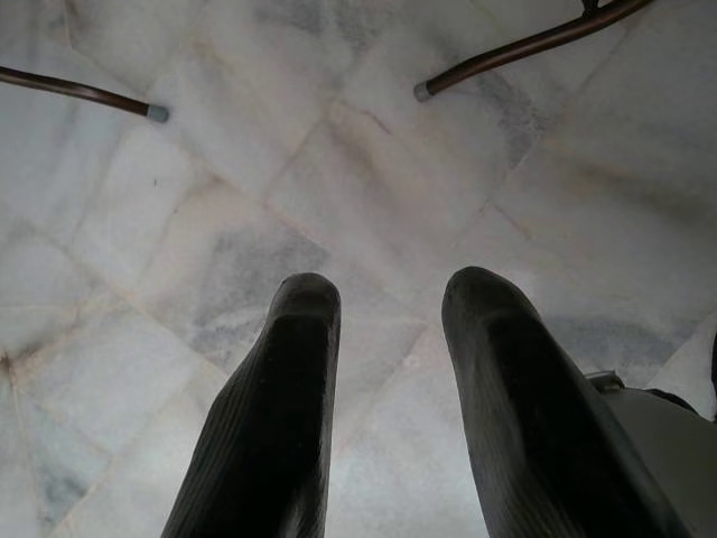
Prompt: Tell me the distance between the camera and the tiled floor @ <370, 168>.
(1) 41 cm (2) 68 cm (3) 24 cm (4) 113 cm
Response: 2

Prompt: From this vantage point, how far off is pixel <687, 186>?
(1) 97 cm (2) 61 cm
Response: 2

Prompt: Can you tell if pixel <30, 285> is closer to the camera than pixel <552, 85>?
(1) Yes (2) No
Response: 2

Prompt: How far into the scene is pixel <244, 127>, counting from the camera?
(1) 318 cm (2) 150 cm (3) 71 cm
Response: 3

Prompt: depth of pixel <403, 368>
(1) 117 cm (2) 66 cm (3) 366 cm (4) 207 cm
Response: 2

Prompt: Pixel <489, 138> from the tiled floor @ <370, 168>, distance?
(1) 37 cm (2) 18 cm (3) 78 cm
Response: 2

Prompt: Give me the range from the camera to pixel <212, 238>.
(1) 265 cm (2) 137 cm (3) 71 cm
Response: 3

